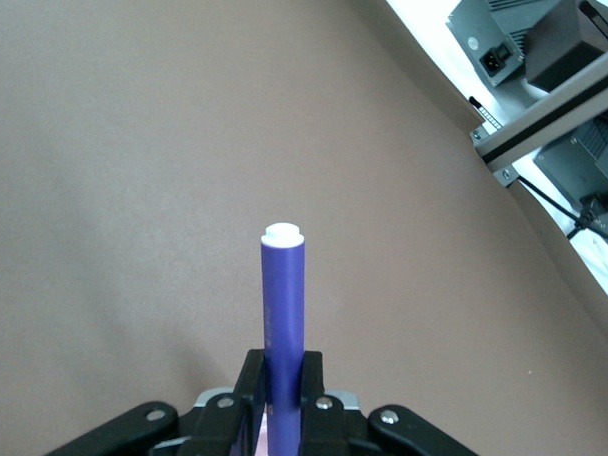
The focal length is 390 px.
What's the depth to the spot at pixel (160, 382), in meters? It's 0.277 m away.
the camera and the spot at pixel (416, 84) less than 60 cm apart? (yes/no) Yes.
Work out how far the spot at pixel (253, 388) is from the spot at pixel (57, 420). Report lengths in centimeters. My estimate is 20.2 cm.
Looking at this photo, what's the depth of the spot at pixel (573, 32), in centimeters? Roughly 38.7 cm.
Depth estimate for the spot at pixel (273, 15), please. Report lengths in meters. Roughly 0.424 m.
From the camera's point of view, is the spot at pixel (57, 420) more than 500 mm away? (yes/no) No.
